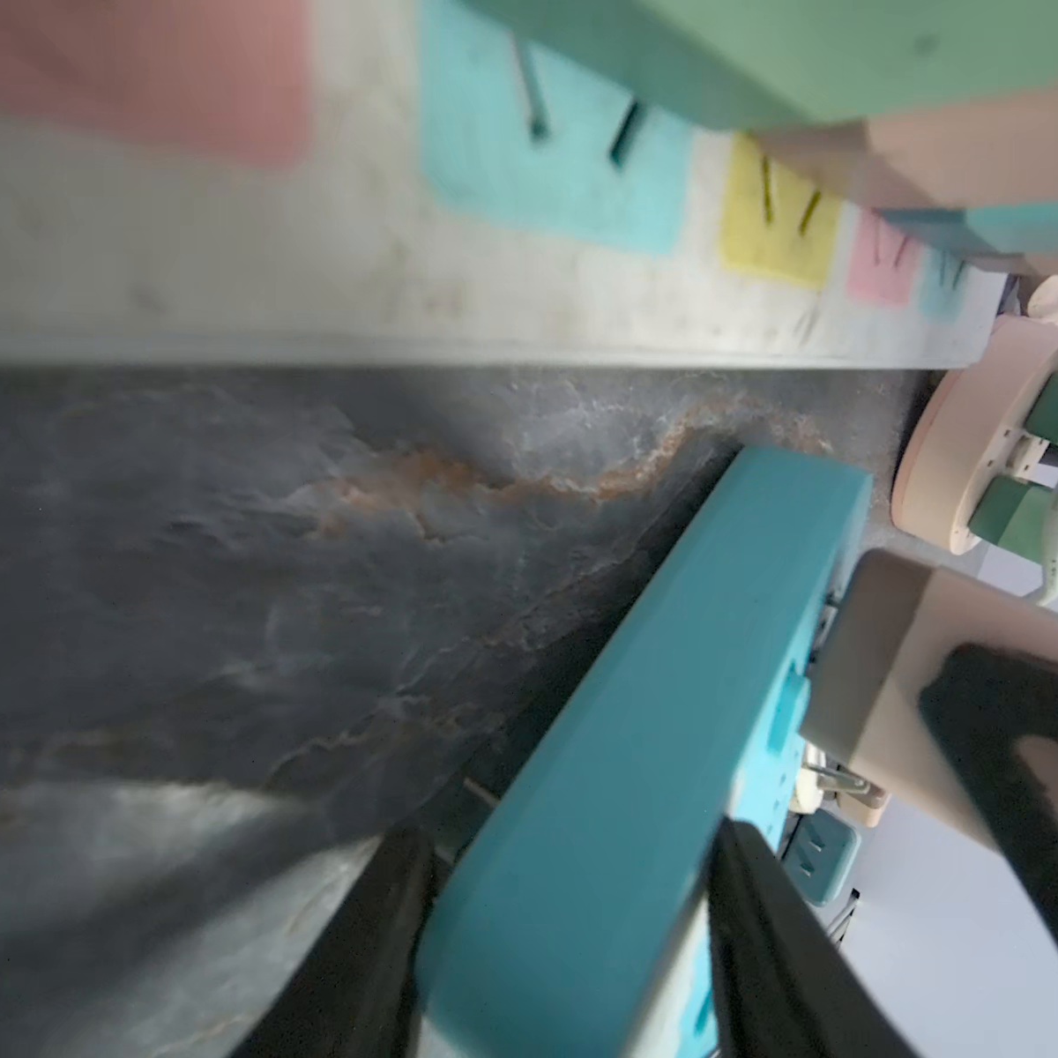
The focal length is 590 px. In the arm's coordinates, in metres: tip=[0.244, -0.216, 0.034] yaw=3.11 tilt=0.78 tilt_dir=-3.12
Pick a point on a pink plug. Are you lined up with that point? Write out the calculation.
Pink plug: pixel (909, 659)
Going straight down, the gripper lands at: (457, 763)
Error right in the picture ≈ 0.062 m
Error up in the picture ≈ 0.019 m
Picture right, in the arm's axes = (cos(yaw), sin(yaw)) = (cos(3.11), sin(3.11)) = (-1.000, 0.032)
Picture up, in the arm's axes = (-sin(yaw), cos(yaw)) = (-0.032, -1.000)
Move = error right × picture right + error up × picture up = 0.062 × (-1.000, 0.032) + 0.019 × (-0.032, -1.000) = (-0.063, -0.017) m
Goal = tip + move = (0.244, -0.216) + (-0.063, -0.017) = (0.181, -0.233) m
Distance to move = √((-0.063)² + (-0.017)²) = 0.065 m
Lined up (within 0.02 m)? 0.065 ≥ 0.02, so no
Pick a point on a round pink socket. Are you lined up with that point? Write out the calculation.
Round pink socket: pixel (984, 439)
Going straight down, the gripper lands at: (457, 763)
Error right in the picture ≈ 0.231 m
Error up in the picture ≈ 0.015 m
Picture right, in the arm's axes = (cos(yaw), sin(yaw)) = (cos(3.11), sin(3.11)) = (-1.000, 0.032)
Picture up, in the arm's axes = (-sin(yaw), cos(yaw)) = (-0.032, -1.000)
Move = error right × picture right + error up × picture up = 0.231 × (-1.000, 0.032) + 0.015 × (-0.032, -1.000) = (-0.231, -0.008) m
Goal = tip + move = (0.244, -0.216) + (-0.231, -0.008) = (0.013, -0.224) m
Distance to move = √((-0.231)² + (-0.008)²) = 0.231 m
Lined up (within 0.02 m)? 0.231 ≥ 0.02, so no
